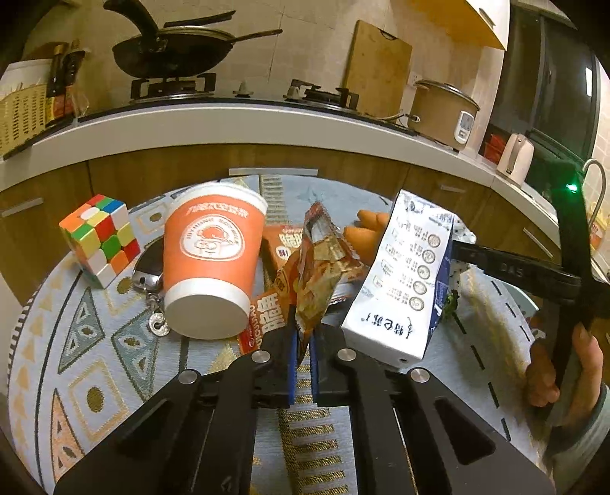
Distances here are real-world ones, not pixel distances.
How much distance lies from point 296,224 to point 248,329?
0.471 feet

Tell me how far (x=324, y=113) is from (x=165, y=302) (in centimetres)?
40.4

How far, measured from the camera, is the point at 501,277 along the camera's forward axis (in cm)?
12.0

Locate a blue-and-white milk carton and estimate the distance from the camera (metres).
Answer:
(400, 282), 0.141 metres

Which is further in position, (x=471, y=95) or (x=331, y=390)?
(x=471, y=95)

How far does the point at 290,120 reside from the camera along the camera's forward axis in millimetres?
291

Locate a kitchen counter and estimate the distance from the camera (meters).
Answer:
(267, 122), 0.281 meters

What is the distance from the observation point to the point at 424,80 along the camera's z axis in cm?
59.9

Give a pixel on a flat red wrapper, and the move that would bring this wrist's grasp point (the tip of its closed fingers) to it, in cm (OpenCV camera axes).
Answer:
(267, 320), offset (-2.2, 0.5, 0.1)

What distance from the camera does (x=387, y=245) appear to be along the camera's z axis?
0.508 feet

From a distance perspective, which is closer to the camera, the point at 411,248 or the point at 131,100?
the point at 411,248

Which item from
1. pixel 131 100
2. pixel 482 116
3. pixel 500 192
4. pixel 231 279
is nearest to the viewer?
pixel 231 279

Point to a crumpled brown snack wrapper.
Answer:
(317, 274)

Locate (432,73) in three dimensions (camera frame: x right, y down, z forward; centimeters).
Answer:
(66.3, -93.5, 81.4)

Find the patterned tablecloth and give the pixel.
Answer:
[95,366]

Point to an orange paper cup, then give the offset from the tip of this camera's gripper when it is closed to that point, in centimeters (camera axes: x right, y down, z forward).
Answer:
(214, 259), offset (-5.2, -3.1, -0.4)

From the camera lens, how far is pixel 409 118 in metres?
0.724

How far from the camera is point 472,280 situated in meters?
0.237

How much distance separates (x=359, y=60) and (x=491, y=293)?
95.7cm

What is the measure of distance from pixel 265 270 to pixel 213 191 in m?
0.079

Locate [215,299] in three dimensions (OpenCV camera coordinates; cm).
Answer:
(-4.7, 2.4, 11.3)

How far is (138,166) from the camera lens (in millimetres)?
250

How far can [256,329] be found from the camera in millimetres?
134
